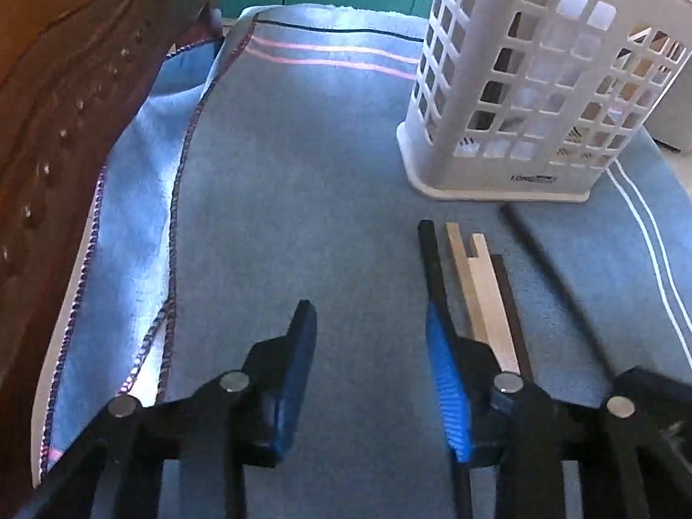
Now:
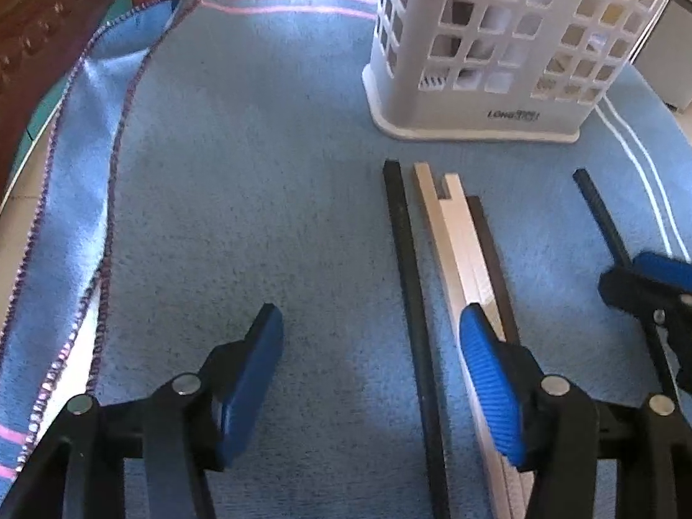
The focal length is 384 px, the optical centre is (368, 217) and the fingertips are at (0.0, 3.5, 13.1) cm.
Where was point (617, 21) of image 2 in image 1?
[632, 97]
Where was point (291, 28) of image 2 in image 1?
[331, 82]
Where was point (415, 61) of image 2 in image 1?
[454, 132]
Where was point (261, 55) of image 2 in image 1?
[304, 107]
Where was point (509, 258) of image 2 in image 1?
[526, 310]
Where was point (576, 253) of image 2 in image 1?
[584, 306]
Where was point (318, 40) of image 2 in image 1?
[357, 96]
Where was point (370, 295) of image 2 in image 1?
[407, 345]
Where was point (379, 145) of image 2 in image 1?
[414, 203]
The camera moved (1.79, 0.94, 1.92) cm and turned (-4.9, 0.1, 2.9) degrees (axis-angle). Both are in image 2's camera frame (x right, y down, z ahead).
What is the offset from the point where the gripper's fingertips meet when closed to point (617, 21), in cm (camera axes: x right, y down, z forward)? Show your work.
Same point in image 1: (632, 97)
Lens distortion: too large to triangulate
Depth by eye ≈ 14.0 cm
Right of the camera ≈ 12.2 cm
Down from the camera ≈ -9.6 cm
Offset = (right, down, depth) - fingertips = (12.2, -9.6, 14.0) - (0.0, 3.5, 13.1) = (12.2, -13.1, 0.9) cm
Is that point where the fingertips would close? no
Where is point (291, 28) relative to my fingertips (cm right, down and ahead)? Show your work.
Same point in image 1: (331, 82)
Lens distortion: too large to triangulate
Depth by eye ≈ 21.3 cm
Right of the camera ≈ -4.8 cm
Down from the camera ≈ -11.6 cm
Offset = (right, down, depth) - fingertips = (-4.8, -11.6, 21.3) - (0.0, 3.5, 13.1) = (-4.8, -15.1, 8.2) cm
Is that point where the fingertips would close? no
